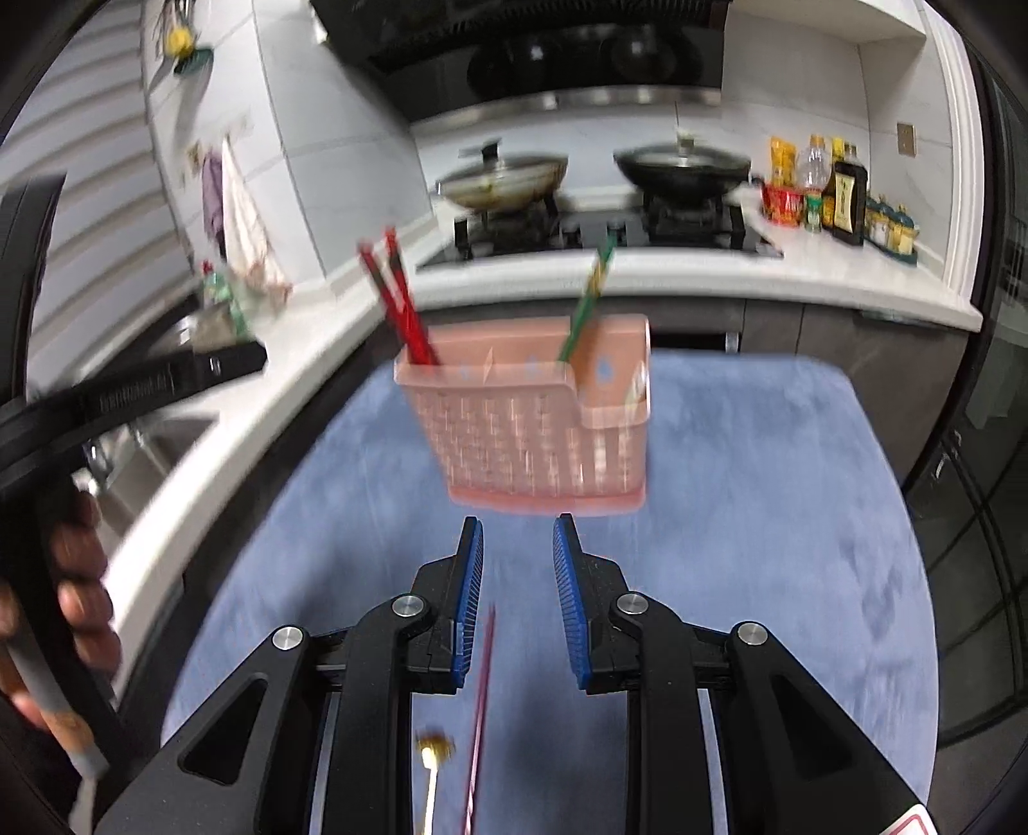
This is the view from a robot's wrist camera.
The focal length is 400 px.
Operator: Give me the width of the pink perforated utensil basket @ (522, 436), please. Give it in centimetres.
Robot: About 17.7 centimetres.
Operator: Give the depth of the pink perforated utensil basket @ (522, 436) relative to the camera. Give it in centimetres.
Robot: About 29.4 centimetres.
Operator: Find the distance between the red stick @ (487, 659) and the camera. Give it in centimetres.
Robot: About 25.9 centimetres.
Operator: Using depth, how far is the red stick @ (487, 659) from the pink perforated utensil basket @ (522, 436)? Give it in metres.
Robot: About 0.170 metres.
